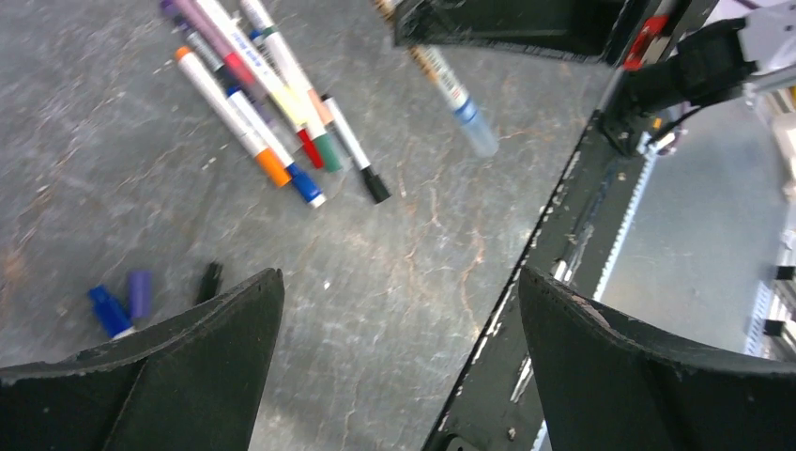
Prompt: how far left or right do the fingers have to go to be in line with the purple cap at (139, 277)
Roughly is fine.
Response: Left 18 centimetres

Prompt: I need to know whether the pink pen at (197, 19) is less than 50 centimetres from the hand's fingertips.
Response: Yes

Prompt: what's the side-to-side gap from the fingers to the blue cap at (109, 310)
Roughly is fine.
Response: Left 19 centimetres

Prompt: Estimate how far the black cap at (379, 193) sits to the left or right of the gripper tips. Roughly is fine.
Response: Left 2 centimetres

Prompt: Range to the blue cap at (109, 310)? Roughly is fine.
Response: Roughly 26 centimetres

